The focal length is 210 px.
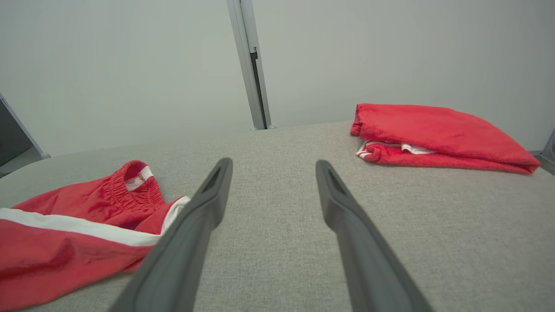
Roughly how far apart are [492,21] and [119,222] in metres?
0.906

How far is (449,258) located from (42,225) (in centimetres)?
38.3

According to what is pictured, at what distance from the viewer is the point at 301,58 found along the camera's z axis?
2.065ft

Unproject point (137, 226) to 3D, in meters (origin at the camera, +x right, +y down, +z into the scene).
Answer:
(-0.138, 0.074, 0.209)

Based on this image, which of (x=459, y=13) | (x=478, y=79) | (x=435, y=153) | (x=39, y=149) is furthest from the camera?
(x=39, y=149)

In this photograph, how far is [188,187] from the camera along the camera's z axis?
294 mm

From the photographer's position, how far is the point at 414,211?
215 mm

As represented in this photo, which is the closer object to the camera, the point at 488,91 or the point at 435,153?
the point at 435,153

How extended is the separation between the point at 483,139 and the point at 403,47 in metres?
0.426

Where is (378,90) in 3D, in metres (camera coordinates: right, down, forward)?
(0.320, -0.196, 0.656)

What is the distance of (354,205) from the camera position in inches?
3.10

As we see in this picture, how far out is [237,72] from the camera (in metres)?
0.665

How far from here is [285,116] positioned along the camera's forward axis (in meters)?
0.732

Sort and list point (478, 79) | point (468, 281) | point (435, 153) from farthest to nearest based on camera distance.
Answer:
1. point (478, 79)
2. point (435, 153)
3. point (468, 281)

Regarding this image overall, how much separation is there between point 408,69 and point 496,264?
60.4 cm

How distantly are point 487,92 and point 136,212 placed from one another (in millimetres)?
924

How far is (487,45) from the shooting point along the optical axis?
0.556m

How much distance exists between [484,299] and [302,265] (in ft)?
0.445

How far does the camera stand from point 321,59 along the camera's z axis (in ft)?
2.053

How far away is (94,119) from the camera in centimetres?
79.5

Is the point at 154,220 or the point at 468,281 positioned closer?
the point at 468,281

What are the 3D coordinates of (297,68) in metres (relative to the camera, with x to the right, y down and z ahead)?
(0.066, -0.261, 0.644)

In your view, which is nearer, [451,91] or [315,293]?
[315,293]
